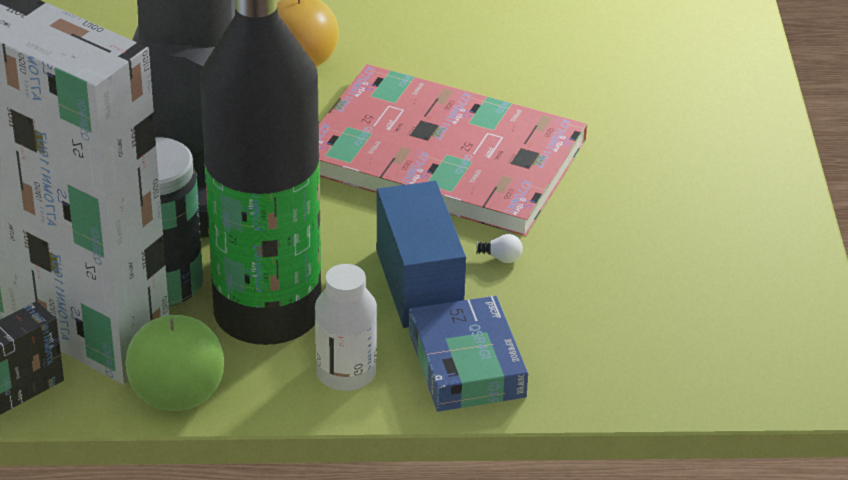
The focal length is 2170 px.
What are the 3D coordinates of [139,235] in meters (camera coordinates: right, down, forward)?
(-0.214, -0.003, 1.630)

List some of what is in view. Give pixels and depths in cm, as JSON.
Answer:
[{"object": "bulb", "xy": [502, 248], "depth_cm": 180.0}, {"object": "book", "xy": [448, 146], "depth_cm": 190.5}]

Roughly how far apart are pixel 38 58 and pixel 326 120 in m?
0.440

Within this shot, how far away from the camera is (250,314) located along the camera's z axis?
1.714 m

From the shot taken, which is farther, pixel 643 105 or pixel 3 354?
pixel 643 105

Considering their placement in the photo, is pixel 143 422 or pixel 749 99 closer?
pixel 143 422

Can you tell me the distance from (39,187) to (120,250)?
76 mm

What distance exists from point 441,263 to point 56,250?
0.301 metres

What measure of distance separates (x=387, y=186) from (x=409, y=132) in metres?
0.068

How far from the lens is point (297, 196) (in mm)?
1649

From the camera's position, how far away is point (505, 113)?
76.49 inches

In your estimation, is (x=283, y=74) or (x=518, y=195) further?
(x=518, y=195)

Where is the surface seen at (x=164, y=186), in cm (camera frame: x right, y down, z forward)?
(-20.1, -4.1, 168.3)

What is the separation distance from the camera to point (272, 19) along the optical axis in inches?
61.92

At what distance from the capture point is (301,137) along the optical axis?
1.617 metres

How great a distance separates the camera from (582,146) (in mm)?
1939

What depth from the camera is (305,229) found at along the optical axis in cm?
167.7

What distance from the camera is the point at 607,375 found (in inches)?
67.49
